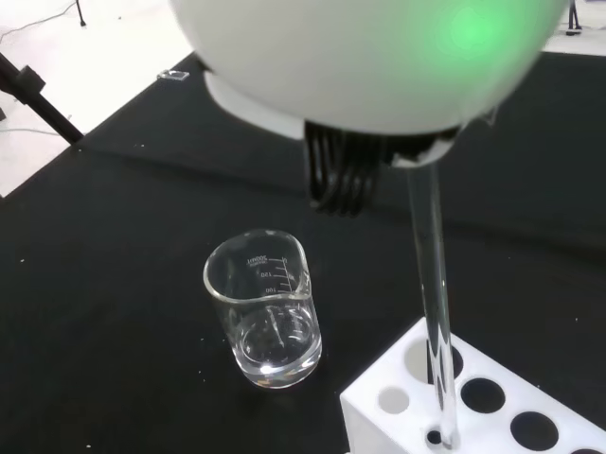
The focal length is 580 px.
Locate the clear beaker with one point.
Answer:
(266, 317)

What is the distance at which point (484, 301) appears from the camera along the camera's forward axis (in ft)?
1.468

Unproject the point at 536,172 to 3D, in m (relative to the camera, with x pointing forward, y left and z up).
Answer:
(0.551, -0.218, 0.052)

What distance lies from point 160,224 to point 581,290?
1.257ft

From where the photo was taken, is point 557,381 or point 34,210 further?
point 34,210

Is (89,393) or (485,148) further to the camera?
(485,148)

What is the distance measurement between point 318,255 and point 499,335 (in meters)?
0.165

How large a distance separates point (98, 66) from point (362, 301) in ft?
8.230

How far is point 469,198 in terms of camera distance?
0.538 m

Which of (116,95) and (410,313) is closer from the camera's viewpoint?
(410,313)

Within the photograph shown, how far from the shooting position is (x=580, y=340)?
16.13 inches

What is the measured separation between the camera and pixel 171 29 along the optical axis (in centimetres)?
283.2

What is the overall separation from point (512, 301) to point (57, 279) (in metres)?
0.400

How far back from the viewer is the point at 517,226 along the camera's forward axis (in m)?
0.502

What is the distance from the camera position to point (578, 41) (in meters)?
2.269

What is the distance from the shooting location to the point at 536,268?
46.4 centimetres

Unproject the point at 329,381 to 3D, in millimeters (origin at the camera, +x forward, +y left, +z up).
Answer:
(415, -17, -110)

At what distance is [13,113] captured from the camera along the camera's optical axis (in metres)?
2.317
